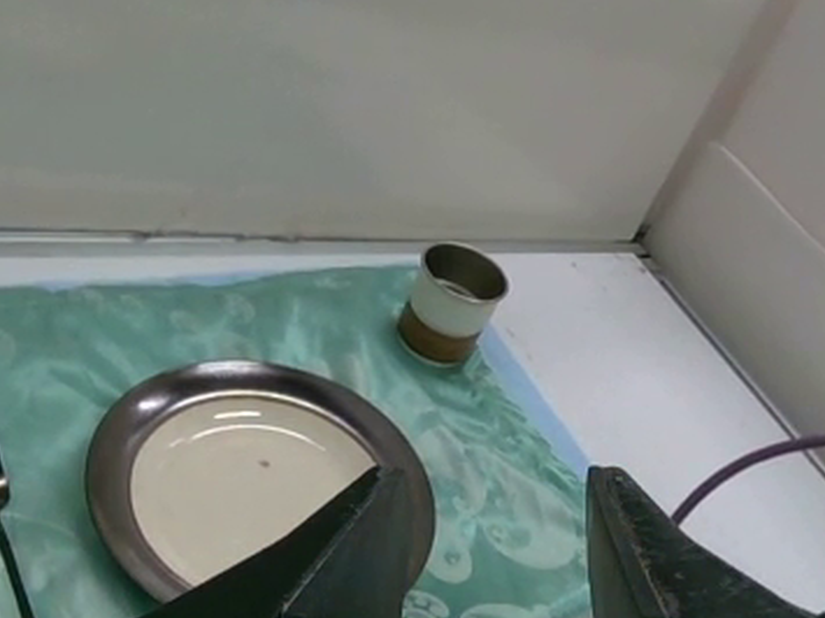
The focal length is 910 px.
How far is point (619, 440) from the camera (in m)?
0.818
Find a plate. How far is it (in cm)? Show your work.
Pixel: (212, 456)
Opposite edges: (86, 488), (420, 462)
Size in the image = √((420 - 86)² + (488 - 462)²) = 335 px
Real size ≈ 21.7 cm
Distance = focal length · real size / size in the image = 910 · 21.7 / 335 = 58.9 cm
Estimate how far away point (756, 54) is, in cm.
99.6
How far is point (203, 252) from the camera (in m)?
0.778
